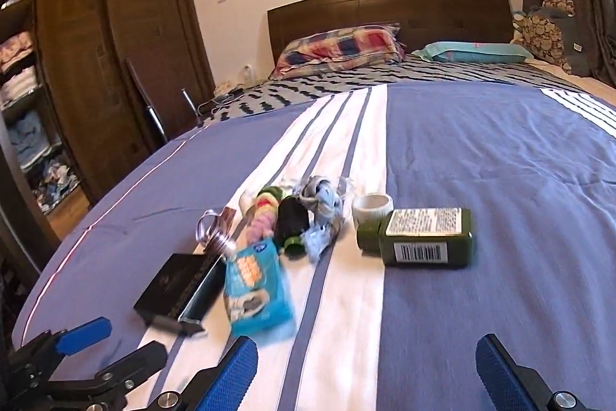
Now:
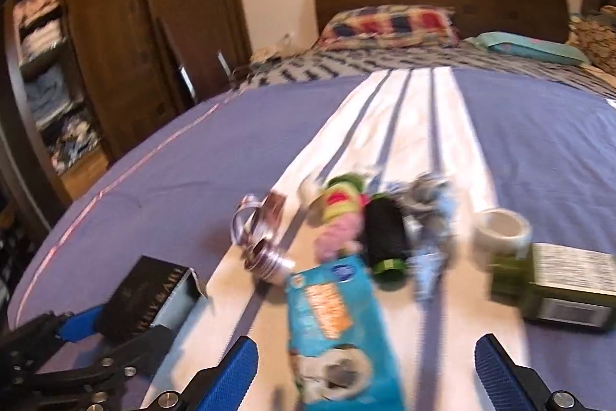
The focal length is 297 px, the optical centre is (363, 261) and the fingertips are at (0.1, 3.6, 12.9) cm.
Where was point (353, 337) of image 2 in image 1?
[261, 283]
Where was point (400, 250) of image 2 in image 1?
[298, 231]
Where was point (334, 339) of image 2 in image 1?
[250, 286]
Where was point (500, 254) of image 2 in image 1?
[368, 222]
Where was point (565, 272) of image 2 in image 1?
[411, 224]
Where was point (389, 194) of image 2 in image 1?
[294, 195]
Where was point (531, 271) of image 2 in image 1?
[382, 227]
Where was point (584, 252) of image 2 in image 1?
[438, 209]
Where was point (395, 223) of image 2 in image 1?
[297, 213]
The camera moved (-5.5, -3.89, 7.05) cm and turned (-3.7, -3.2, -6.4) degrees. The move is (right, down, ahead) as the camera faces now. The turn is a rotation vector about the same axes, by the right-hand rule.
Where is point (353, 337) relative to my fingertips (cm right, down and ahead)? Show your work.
In image 1: (261, 283)
Lens distortion: small
Corrected for the turn = (261, 283) rotated by (3.7, 3.2, 6.4) degrees = (279, 253)
Parallax in y = 253 - 337 = -84 px
Pixels from centre = 253 - 261 = -8 px
Depth = (focal length * move down - pixels from centre * move ahead) / parallax = (297 * (-3.89) - (-8) * 7.05) / (-84) = (-1155.33 - (-56.4)) / (-84) = -1098.93 / (-84) = 13.1 cm
Right of the camera ≈ -0.5 cm
Down from the camera ≈ 3.5 cm
From the fingertips = (right, down, depth) - fingertips = (-0.5, 3.5, 13.1) - (0.1, 3.6, 12.9) = (-0.6, -0.1, 0.2) cm
Would the fingertips close on that exact spot? yes
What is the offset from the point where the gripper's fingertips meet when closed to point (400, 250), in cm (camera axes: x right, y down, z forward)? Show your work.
In image 1: (298, 231)
Lens distortion: small
Corrected for the turn = (298, 231) rotated by (3.7, 3.2, 6.4) degrees = (319, 206)
Parallax in x = 319 - 400 = -81 px
Pixels from centre = 319 - 363 = -44 px
Depth = (focal length * move right - pixels from centre * move ahead) / parallax = (297 * (-5.5) - (-44) * 7.05) / (-81) = (-1633.5 - (-310.2)) / (-81) = -1323.3 / (-81) = 16.3 cm
Right of the camera = (x - centre x) * depth / focal length = (400 - 363) * 16.3 / 297 = 2.0 cm
Down from the camera = (y - centre y) * depth / focal length = (250 - 261) * 16.3 / 297 = -0.6 cm
From the fingertips = (right, down, depth) - fingertips = (2.0, -0.6, 16.3) - (0.1, 3.6, 12.9) = (1.9, -4.2, 3.4) cm
Would the fingertips close on that exact spot? no
